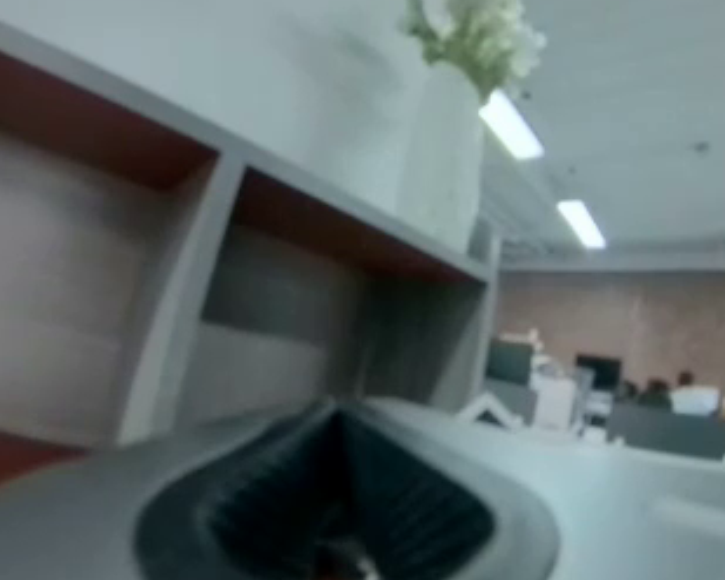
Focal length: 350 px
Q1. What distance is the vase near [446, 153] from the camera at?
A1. About 29.1 centimeters

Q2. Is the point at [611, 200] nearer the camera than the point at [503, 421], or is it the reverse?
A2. The point at [503, 421]

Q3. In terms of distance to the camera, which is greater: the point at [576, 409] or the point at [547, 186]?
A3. The point at [547, 186]

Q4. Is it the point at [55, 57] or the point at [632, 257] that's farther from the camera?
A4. The point at [632, 257]

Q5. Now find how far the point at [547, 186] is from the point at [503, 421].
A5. About 340.2 centimeters

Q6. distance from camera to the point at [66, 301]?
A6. About 19.3 centimeters

